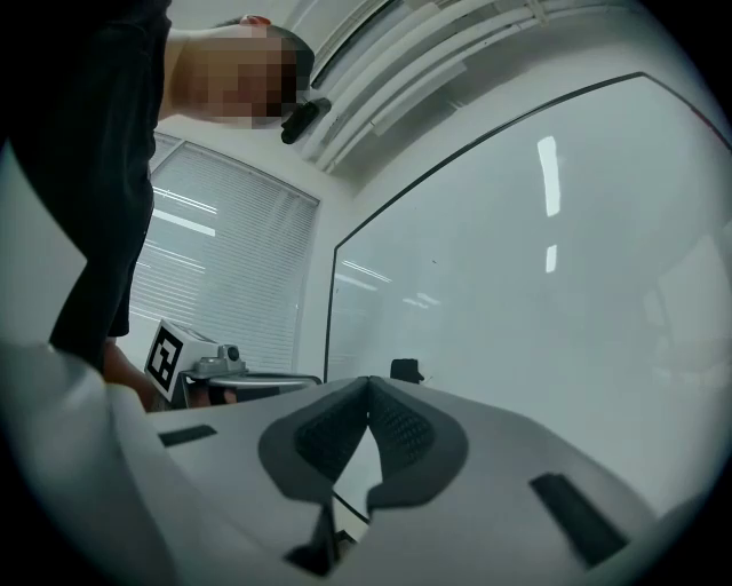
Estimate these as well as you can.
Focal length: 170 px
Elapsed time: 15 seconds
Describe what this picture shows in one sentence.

A fisheye view past a closed-tipped gripper shows a person in a dark top holding a device with a black-and-white marker, beside a large whiteboard and a window with blinds.

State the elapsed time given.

15 seconds

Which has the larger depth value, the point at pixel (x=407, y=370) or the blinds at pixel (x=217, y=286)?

the blinds

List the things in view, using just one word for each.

Person, whiteboard, blinds, gripper, marker, pipes, wall, ceiling

